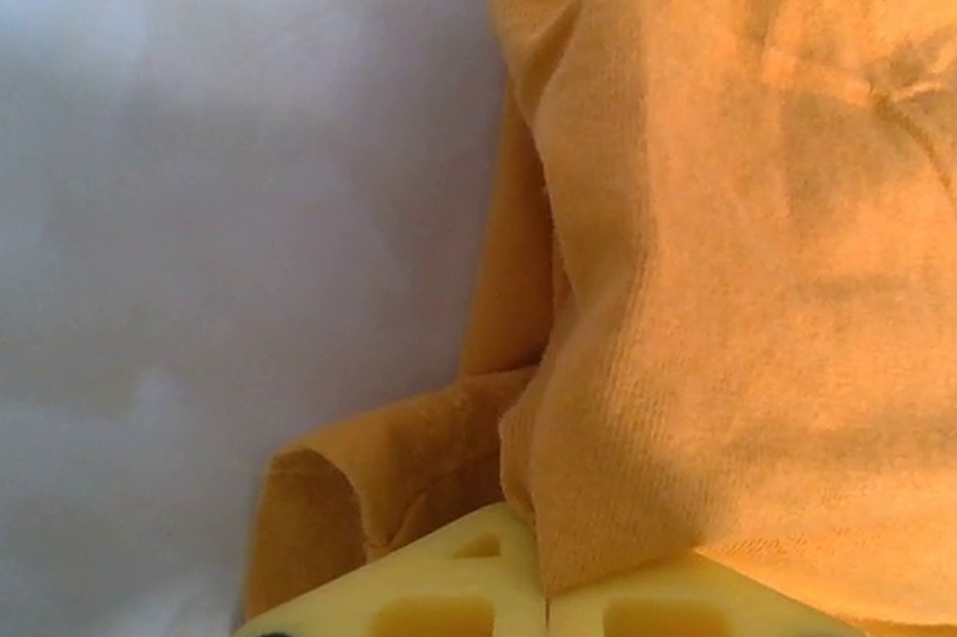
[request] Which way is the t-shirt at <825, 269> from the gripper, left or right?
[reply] Right
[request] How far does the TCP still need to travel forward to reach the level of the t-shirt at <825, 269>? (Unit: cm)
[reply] 1.0 centimeters
